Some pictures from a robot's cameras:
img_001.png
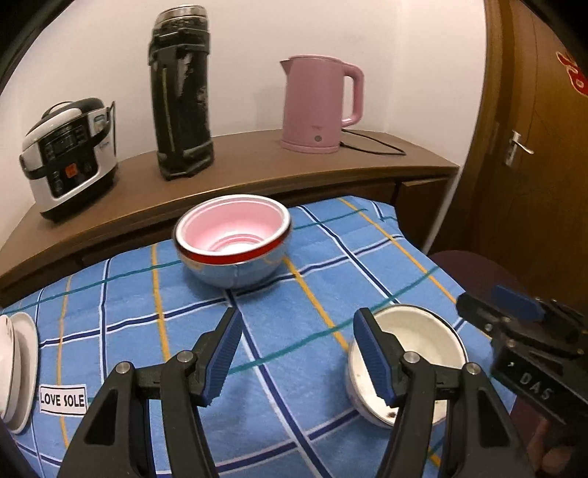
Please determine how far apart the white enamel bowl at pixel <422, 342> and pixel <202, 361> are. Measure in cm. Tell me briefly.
18.5 centimetres
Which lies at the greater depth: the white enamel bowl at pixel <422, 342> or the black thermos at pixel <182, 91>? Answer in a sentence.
The black thermos is the farther one.
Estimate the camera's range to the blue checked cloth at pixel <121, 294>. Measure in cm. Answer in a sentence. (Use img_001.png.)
I'd say 20.7 centimetres.
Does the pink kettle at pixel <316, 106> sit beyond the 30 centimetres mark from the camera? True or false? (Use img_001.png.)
true
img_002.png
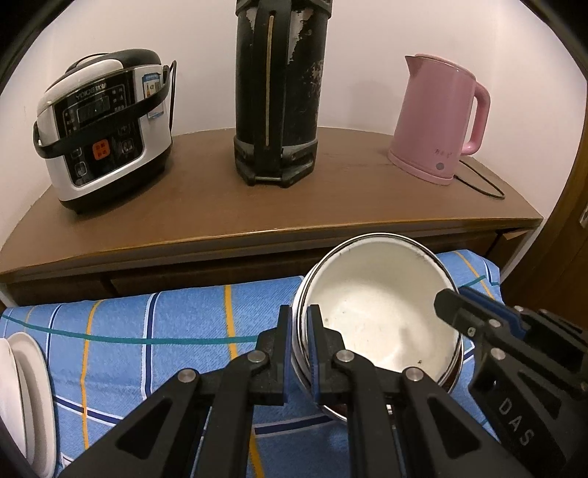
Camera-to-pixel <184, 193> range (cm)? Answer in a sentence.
Its depth is about 24.6 centimetres.
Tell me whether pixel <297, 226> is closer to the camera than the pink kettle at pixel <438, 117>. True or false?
true
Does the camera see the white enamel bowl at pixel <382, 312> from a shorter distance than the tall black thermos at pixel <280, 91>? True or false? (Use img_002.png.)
true
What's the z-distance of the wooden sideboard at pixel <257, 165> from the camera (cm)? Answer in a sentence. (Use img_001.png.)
The wooden sideboard at pixel <257, 165> sits about 39.4 centimetres away.
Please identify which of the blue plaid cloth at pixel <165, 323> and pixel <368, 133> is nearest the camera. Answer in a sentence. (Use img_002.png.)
The blue plaid cloth at pixel <165, 323> is closest.
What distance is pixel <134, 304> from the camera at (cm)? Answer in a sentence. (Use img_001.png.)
I'd estimate 20.2 centimetres.
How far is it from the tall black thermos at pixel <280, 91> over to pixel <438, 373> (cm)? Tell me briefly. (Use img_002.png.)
Around 26.5 centimetres.
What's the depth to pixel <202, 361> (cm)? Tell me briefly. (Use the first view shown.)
About 7.2 centimetres from the camera.
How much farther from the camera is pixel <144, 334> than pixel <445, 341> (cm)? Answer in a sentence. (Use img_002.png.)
It's 4.5 centimetres farther away.
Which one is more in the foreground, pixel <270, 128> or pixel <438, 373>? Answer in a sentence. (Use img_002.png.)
Pixel <438, 373> is closest.
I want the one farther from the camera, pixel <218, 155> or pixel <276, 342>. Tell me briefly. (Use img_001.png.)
pixel <218, 155>
